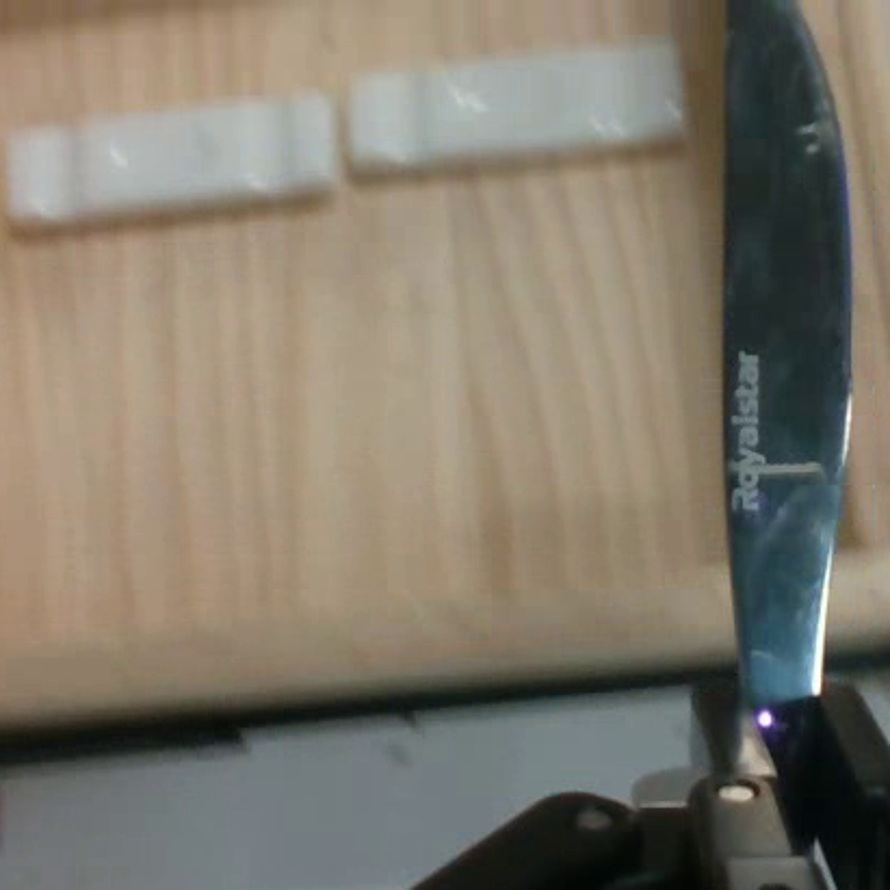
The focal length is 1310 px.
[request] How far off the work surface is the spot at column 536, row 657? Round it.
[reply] 10 cm
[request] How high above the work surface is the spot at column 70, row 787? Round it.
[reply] 0 cm
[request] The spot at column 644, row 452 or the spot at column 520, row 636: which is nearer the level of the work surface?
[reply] The spot at column 644, row 452
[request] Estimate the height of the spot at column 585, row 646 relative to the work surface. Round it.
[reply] 10 cm
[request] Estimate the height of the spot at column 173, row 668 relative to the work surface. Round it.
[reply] 9 cm
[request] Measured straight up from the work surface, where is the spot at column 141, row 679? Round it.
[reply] 9 cm
